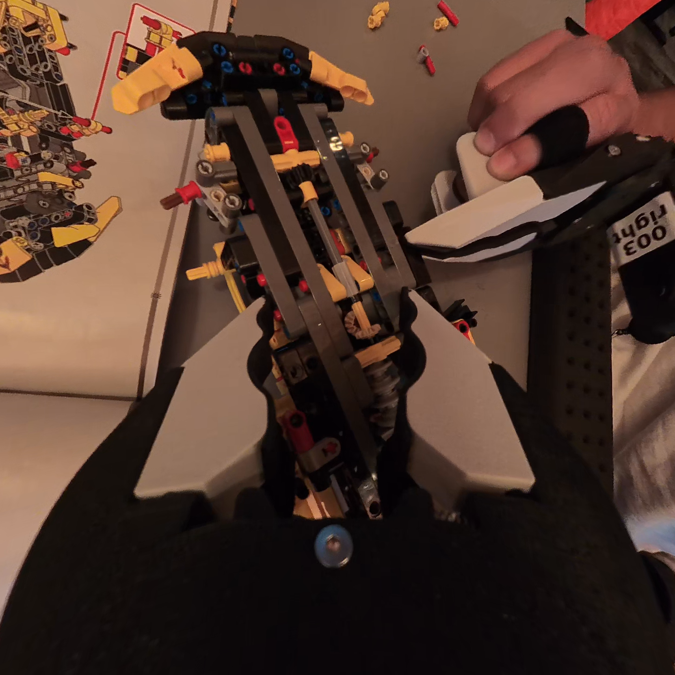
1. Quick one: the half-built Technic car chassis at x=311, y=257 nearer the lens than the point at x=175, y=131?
Yes.
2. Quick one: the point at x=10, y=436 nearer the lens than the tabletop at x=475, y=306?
Yes.
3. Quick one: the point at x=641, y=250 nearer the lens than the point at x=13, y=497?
No.
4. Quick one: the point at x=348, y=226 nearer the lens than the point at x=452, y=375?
No.
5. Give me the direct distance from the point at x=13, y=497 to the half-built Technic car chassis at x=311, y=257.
13.0 centimetres.
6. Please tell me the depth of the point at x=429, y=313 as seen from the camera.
11.6 centimetres.
